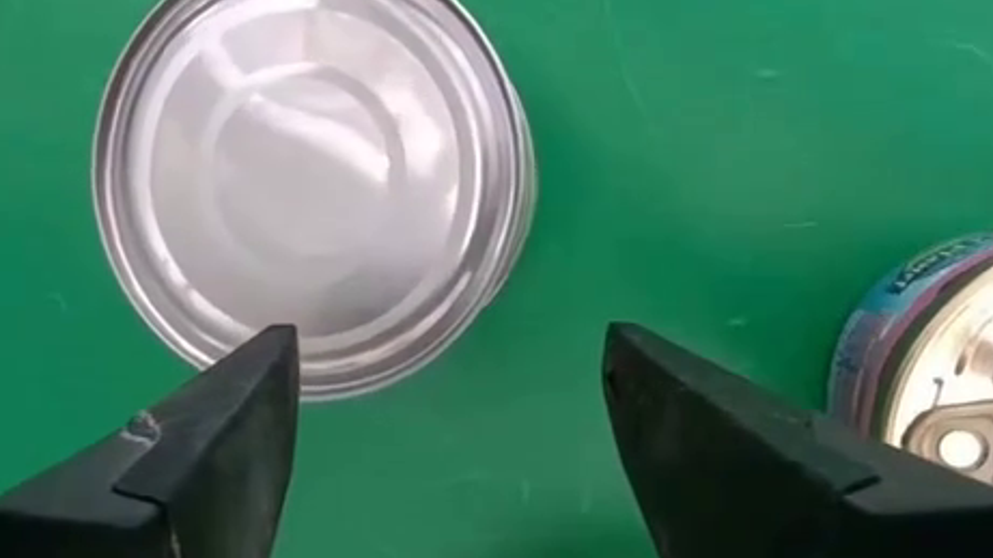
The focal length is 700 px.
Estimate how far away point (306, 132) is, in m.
0.127
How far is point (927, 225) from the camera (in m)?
0.157
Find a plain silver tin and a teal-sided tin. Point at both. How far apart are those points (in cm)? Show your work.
Plain silver tin: at (313, 164), depth ≈ 12.7 cm
Teal-sided tin: at (978, 358), depth ≈ 12.1 cm
Offset in the image plane ≈ 12.2 cm
Depth offset = 12.7 - 12.1 = 0.6 cm
Straight-line distance = √(offset in the image plane² + depth offset²) = √(12.2² + 0.6²) = 12.2 cm
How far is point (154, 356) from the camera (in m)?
0.211
